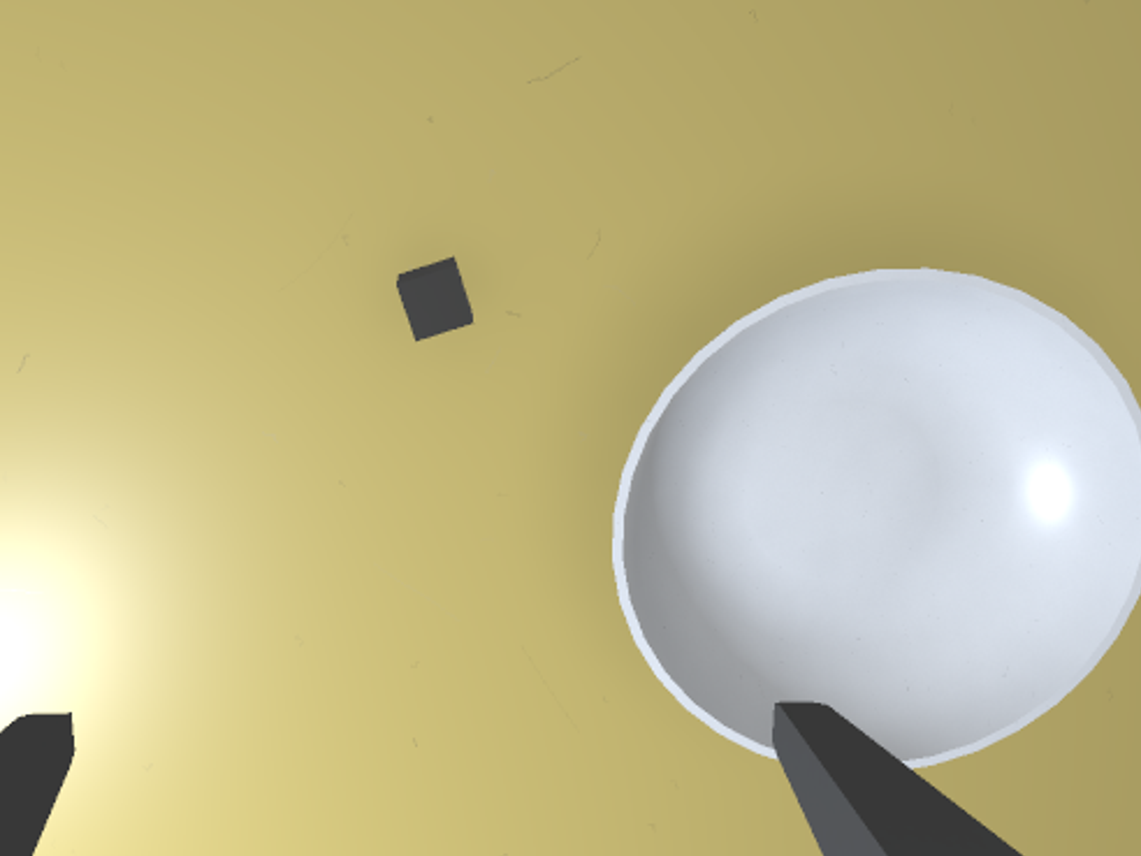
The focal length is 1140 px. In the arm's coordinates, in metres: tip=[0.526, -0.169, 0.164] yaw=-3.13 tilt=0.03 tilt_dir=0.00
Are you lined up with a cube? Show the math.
Cube: at (434, 298)
Where the gripper would land: (437, 253)
Error right in the picture ~ -0.001 m
Error up in the picture ~ -0.011 m
Picture right, in the arm's axes = (cos(yaw), sin(yaw)) = (cos(-3.13), sin(-3.13)) = (-1.000, -0.012)
Picture up, in the arm's axes = (-sin(yaw), cos(yaw)) = (0.012, -1.000)
Move = error right * picture right + error up * picture up = -0.001 * (-1.000, -0.012) + (-0.011) * (0.012, -1.000) = (0.001, 0.011) m
Target = tip + move = (0.526, -0.169) + (0.001, 0.011) = (0.527, -0.158) m
Distance to move = sqrt(0.001**2 + 0.011**2) = 0.011 m
Lined up (within 0.02 m)? 0.011 < 0.02, so yes
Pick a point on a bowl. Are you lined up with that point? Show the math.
Bowl: at (887, 513)
Where the gripper would land: (437, 253)
Error right in the picture ~ 0.141 m
Error up in the picture ~ -0.084 m
Picture right, in the arm's axes = (cos(yaw), sin(yaw)) = (cos(-3.13), sin(-3.13)) = (-1.000, -0.012)
Picture up, in the arm's axes = (-sin(yaw), cos(yaw)) = (0.012, -1.000)
Move = error right * picture right + error up * picture up = 0.141 * (-1.000, -0.012) + (-0.084) * (0.012, -1.000) = (-0.142, 0.082) m
Target = tip + move = (0.526, -0.169) + (-0.142, 0.082) = (0.384, -0.087) m
Distance to move = sqrt((-0.142)**2 + 0.082**2) = 0.164 m
Lined up (within 0.02 m)? 0.164 >= 0.02, so no
